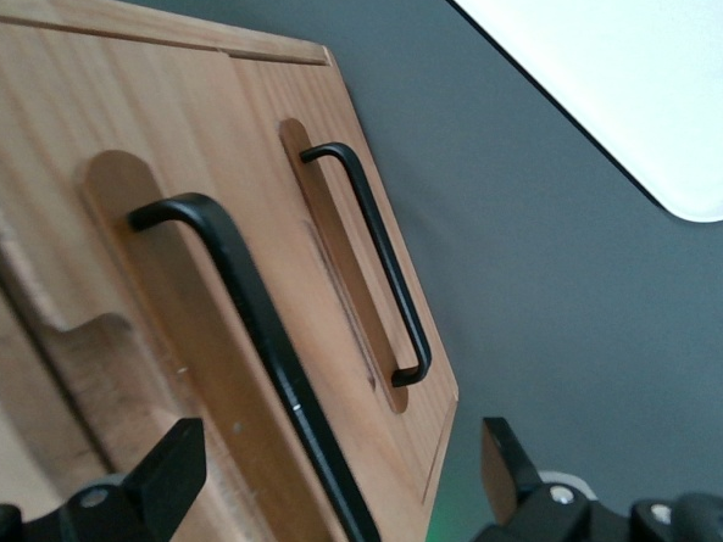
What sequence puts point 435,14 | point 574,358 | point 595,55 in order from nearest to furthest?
point 595,55 < point 435,14 < point 574,358

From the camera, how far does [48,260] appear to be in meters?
0.132

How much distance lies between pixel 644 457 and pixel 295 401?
406 millimetres

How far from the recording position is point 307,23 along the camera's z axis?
38.2cm

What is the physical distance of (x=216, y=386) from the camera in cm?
17.0

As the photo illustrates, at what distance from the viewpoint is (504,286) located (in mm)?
410

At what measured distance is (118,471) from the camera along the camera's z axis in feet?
0.466

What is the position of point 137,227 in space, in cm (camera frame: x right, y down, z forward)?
(-7.4, -1.4, 15.5)

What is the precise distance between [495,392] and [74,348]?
1.287 feet

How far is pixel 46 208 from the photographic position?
5.32 inches

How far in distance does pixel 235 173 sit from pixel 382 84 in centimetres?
20.4

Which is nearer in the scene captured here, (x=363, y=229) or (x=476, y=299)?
(x=363, y=229)

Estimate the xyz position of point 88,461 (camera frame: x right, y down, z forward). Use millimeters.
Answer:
(-78, 54, 135)

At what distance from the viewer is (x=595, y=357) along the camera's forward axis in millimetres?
405

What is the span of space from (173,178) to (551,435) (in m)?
0.417

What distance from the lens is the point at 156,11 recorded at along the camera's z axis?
0.204 m

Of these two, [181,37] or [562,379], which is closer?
[181,37]

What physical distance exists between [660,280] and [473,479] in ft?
0.919

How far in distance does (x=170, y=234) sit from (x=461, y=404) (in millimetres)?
378

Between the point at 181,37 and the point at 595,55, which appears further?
the point at 595,55

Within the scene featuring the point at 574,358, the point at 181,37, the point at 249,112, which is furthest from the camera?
the point at 574,358

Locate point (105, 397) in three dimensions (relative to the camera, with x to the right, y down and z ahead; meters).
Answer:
(-0.078, 0.039, 0.144)

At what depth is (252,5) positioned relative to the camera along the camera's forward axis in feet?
1.285
